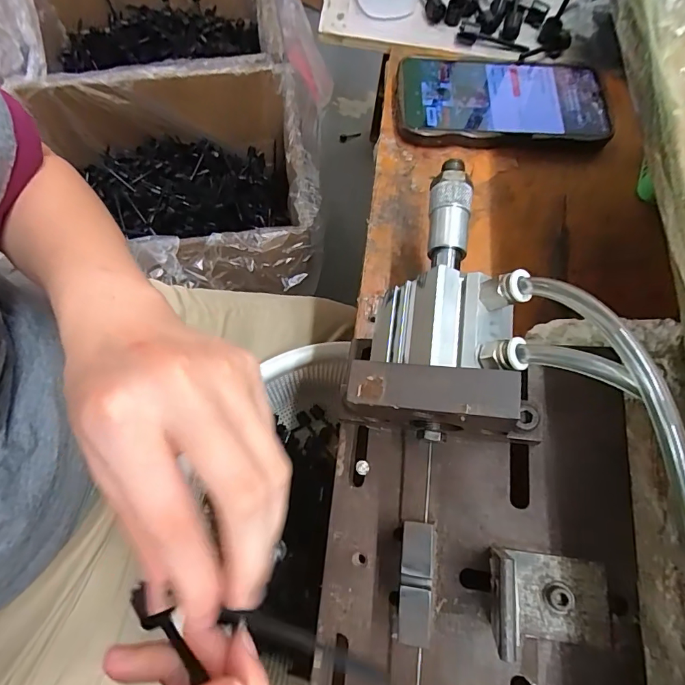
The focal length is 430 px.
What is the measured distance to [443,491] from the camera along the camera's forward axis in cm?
23.2

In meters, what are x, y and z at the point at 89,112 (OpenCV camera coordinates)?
(-0.420, -0.380, 0.706)

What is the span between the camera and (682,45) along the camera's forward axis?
202 mm

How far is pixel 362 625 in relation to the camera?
220 mm

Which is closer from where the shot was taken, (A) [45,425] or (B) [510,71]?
(A) [45,425]

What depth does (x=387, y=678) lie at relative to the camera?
211 millimetres

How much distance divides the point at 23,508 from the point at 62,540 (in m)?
0.066

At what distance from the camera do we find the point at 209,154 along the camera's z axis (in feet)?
2.595

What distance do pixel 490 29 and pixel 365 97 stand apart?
999 millimetres

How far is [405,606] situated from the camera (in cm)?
19.2

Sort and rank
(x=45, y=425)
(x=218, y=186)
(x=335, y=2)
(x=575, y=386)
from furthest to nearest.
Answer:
1. (x=218, y=186)
2. (x=335, y=2)
3. (x=45, y=425)
4. (x=575, y=386)

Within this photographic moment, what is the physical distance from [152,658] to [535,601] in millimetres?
168

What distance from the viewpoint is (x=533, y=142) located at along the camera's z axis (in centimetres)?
34.3

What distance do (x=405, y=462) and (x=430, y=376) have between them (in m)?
0.078

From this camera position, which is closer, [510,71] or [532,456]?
[532,456]

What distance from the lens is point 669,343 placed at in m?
0.246

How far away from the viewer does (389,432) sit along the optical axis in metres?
0.249

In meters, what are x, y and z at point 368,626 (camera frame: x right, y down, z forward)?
(0.013, 0.145, 0.219)

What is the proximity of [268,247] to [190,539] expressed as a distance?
20.25 inches

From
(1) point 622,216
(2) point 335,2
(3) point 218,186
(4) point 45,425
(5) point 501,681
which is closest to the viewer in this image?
(5) point 501,681

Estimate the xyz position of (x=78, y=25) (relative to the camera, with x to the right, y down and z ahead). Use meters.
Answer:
(-0.549, -0.658, 0.887)

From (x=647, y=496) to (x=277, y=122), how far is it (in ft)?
2.518

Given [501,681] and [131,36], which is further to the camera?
[131,36]
